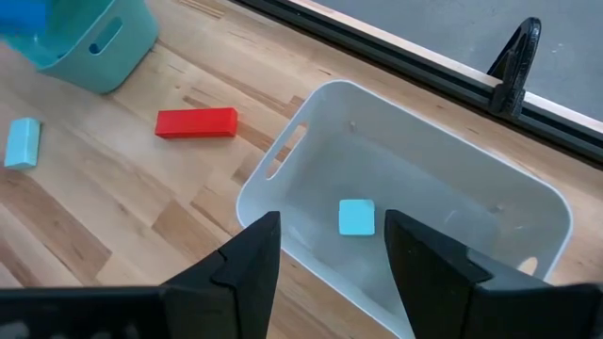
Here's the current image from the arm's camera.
Camera-to-point (x=19, y=106) range in cm? Number only.
40

For my depth test, please say which of point (x=284, y=114) and point (x=465, y=20) is the farther object.
point (x=465, y=20)

How far off is point (x=414, y=282) from whoever took this picture in cm? Number only.
8

Tell me how far it is between point (x=284, y=114) and point (x=465, y=20). Give it in cm. Number only.
130

Estimate how far from the lens point (x=186, y=99) is. Give it in cm. Number only.
36

Distance from point (x=186, y=99) to point (x=19, y=106) in cm? Number only.
25

